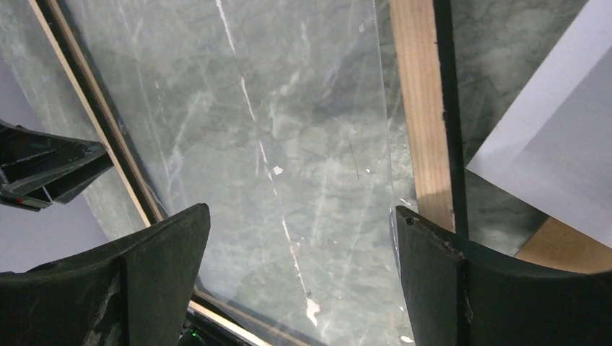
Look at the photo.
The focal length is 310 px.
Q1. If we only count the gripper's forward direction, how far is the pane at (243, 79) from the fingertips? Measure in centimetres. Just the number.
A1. 8.2

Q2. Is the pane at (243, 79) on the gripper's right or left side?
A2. left

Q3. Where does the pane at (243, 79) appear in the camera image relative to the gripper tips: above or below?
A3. above

